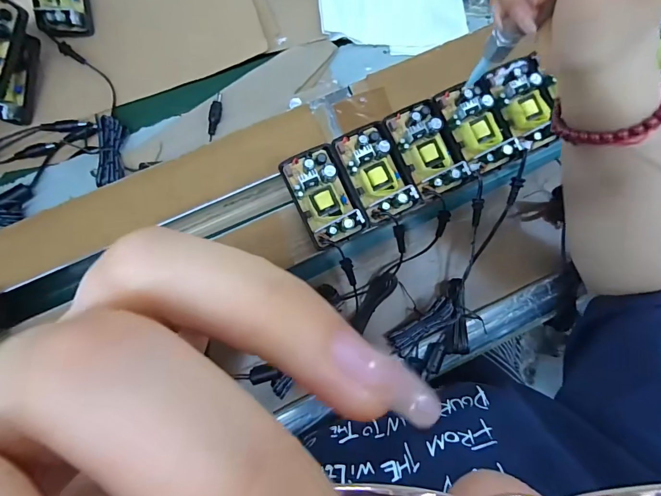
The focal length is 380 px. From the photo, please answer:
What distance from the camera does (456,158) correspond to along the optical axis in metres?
0.330

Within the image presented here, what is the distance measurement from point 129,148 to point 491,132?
32.9cm

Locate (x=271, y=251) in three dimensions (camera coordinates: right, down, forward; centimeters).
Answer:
(-5.0, 0.3, 32.7)

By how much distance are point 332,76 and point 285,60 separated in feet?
0.160

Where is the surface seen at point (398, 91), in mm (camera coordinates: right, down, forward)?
(61, -140, 341)

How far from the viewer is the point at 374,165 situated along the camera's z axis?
31.2 centimetres

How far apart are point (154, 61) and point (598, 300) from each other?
454mm

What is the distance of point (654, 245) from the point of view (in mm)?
269

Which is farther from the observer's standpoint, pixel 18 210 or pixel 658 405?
pixel 18 210

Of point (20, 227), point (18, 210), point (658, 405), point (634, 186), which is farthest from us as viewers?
point (18, 210)

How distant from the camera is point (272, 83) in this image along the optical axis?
375 millimetres

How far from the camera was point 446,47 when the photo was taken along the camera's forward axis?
0.343 meters

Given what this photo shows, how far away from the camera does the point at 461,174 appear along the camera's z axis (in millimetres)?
315

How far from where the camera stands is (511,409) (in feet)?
0.956

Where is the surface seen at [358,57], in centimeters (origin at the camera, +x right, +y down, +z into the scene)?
(2.9, -19.5, 39.0)

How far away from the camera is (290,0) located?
0.384 metres

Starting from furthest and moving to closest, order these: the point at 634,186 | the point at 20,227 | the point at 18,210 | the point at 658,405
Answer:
the point at 18,210
the point at 20,227
the point at 634,186
the point at 658,405

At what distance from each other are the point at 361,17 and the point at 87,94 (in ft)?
0.919

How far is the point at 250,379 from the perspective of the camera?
346 millimetres

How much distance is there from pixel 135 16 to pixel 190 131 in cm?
12.0

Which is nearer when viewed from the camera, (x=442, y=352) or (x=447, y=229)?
(x=442, y=352)

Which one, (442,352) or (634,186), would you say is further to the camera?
(442,352)

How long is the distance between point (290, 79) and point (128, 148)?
169 mm
